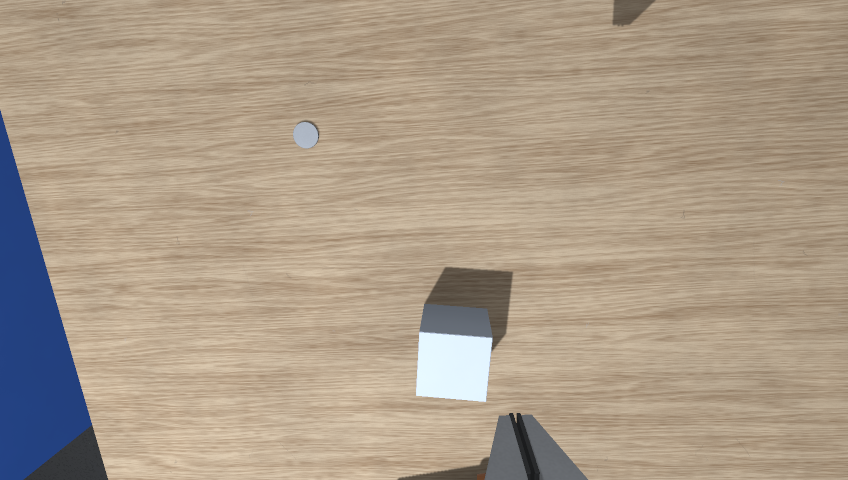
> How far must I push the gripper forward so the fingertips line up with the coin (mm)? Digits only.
206
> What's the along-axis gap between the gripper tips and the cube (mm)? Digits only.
154
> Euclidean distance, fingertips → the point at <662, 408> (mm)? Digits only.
285
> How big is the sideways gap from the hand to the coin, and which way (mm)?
left 114
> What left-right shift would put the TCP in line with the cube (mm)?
left 8
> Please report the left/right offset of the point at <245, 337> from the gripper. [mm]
left 177
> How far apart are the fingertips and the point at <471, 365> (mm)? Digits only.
168
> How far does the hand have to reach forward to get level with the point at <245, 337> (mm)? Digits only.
212
